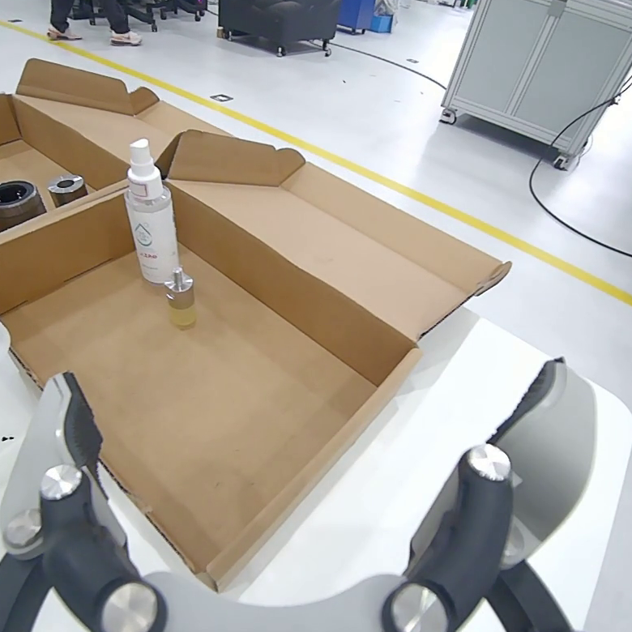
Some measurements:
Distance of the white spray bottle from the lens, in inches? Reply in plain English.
Relative to the camera, the white spray bottle sits at a depth of 12.9 inches.
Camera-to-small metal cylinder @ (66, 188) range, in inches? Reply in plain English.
The z-distance from the camera to the small metal cylinder @ (66, 188) is 16.1 inches.
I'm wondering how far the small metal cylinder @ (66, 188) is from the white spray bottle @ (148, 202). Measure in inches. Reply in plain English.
The straight-line distance between the white spray bottle @ (148, 202) and the small metal cylinder @ (66, 188) is 6.0 inches.
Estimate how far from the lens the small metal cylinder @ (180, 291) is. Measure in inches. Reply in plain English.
The distance from the camera to the small metal cylinder @ (180, 291) is 13.3 inches.
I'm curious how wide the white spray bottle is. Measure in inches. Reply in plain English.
The width across the white spray bottle works out to 1.5 inches.
